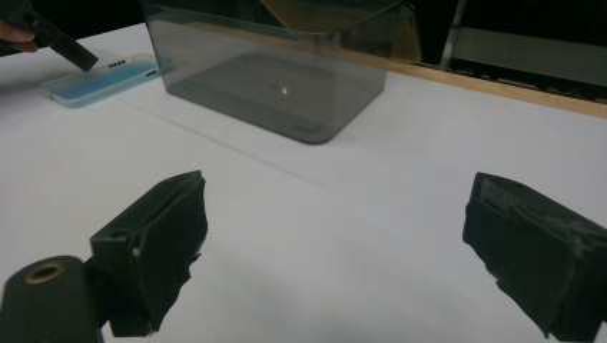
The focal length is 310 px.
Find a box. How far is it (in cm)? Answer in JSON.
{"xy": [275, 60], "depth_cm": 25.1}
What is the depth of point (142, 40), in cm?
52.5
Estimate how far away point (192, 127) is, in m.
0.307
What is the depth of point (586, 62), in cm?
126.9
